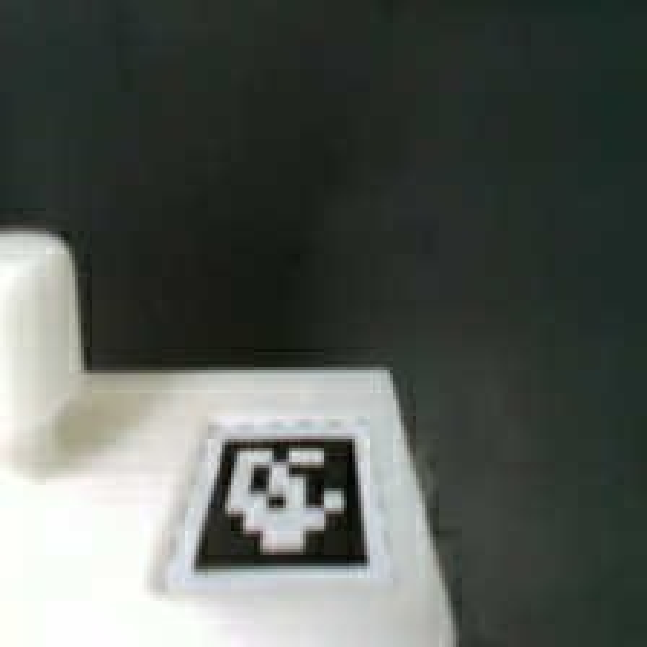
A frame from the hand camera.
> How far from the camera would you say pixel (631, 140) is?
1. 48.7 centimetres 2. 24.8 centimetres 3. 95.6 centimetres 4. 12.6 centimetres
4
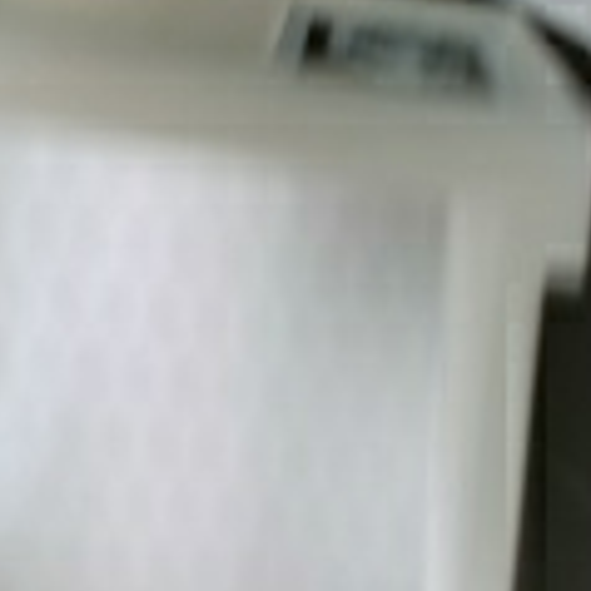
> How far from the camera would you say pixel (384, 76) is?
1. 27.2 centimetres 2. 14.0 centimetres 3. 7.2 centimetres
3
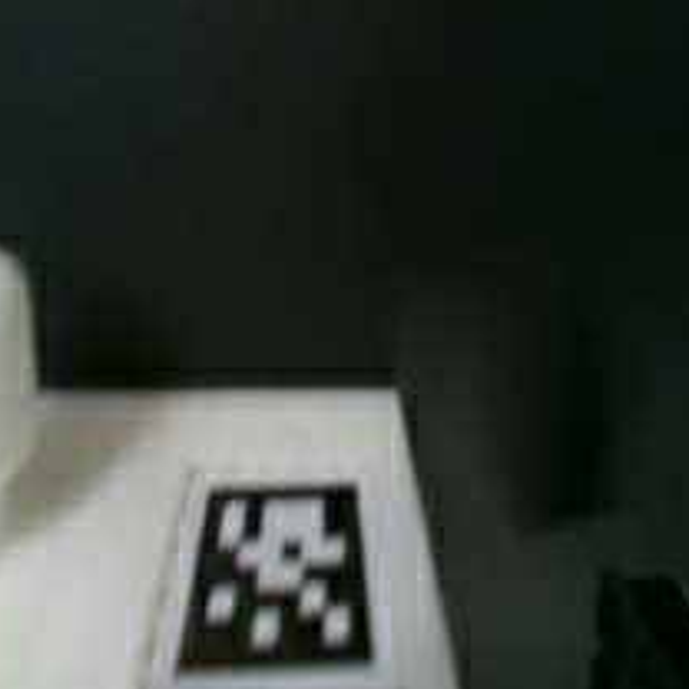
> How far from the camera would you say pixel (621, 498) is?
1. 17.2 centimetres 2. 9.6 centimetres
2
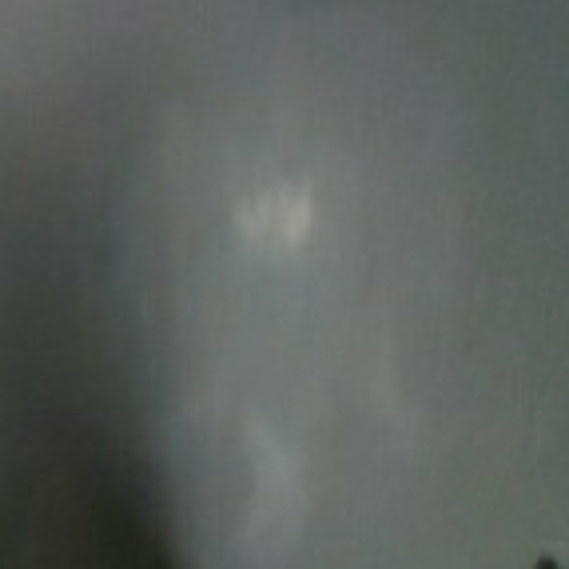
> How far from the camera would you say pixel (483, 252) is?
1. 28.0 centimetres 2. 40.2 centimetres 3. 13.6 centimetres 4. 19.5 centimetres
3
